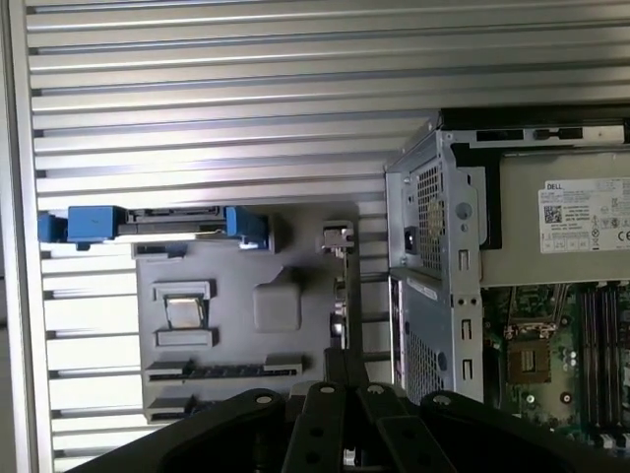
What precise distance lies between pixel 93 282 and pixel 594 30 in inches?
21.78

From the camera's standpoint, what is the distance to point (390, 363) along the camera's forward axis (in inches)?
15.13

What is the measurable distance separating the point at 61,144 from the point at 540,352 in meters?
0.509

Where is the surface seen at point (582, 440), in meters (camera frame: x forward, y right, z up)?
(0.370, 0.256, -0.192)

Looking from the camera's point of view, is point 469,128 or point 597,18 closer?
point 469,128

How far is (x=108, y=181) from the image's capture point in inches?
14.95

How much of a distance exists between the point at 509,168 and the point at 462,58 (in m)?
0.208

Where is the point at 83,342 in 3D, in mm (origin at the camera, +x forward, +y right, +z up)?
(381, -230, -100)

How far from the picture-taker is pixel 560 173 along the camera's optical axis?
227 mm

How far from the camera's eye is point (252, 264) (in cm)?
37.3

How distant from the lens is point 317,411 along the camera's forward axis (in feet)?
0.325

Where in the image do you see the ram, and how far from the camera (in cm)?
(234,372), 36.0 cm

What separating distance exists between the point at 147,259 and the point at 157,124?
0.434 feet

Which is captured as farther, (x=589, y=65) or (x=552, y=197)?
(x=589, y=65)

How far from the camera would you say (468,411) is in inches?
4.04

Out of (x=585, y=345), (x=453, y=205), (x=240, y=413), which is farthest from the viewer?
(x=585, y=345)

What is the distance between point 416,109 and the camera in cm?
38.0

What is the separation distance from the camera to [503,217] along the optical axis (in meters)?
0.226
